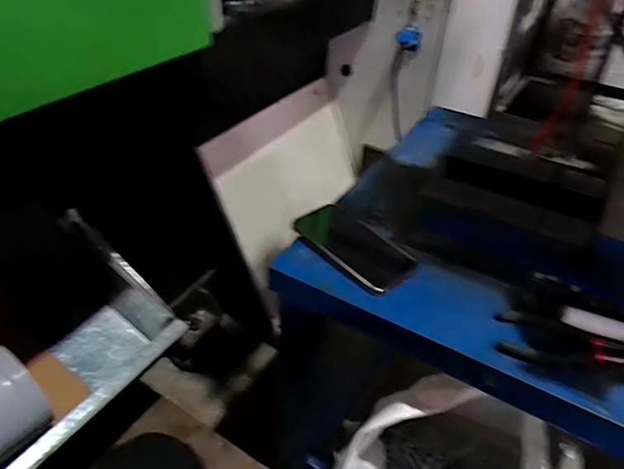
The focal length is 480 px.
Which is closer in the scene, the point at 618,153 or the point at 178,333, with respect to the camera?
the point at 618,153

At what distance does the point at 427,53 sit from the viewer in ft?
4.073

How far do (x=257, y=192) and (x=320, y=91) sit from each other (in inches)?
15.77

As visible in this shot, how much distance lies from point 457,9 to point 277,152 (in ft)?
1.854

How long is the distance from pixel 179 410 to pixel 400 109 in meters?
0.932

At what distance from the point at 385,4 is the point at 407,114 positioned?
0.941 ft

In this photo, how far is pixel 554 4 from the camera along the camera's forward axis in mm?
2149

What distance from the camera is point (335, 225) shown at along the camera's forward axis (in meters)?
0.648

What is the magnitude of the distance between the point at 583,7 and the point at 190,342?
2.164 m

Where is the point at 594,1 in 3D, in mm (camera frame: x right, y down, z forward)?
(1220, -1006, 2074)

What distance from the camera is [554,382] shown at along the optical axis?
0.480 m

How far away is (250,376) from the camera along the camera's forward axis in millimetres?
1272

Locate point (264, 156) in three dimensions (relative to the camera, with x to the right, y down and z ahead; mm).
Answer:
(-115, -190, 1169)

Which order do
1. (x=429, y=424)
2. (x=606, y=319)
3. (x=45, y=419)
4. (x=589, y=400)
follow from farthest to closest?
(x=429, y=424) → (x=45, y=419) → (x=606, y=319) → (x=589, y=400)

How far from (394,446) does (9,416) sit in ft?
2.048

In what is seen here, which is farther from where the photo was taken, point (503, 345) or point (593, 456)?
point (593, 456)

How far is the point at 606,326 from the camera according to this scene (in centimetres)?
51.1

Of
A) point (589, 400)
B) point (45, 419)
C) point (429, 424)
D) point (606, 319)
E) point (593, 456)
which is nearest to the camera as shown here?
point (589, 400)

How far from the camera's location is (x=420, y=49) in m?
1.244

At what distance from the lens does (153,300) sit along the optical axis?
3.145ft

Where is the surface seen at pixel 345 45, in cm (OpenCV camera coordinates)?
(9.7, -55.2, 140.2)

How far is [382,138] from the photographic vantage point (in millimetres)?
1456

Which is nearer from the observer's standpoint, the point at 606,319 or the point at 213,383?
the point at 606,319
